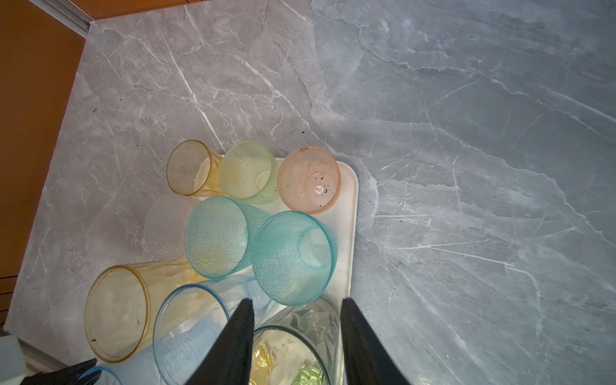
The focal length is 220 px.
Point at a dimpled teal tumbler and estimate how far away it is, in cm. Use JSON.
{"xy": [294, 247], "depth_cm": 20.0}
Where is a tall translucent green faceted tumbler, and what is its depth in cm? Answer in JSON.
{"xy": [249, 166], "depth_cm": 26.6}
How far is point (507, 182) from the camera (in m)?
0.261
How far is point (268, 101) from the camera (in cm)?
37.3
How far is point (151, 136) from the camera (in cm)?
43.5
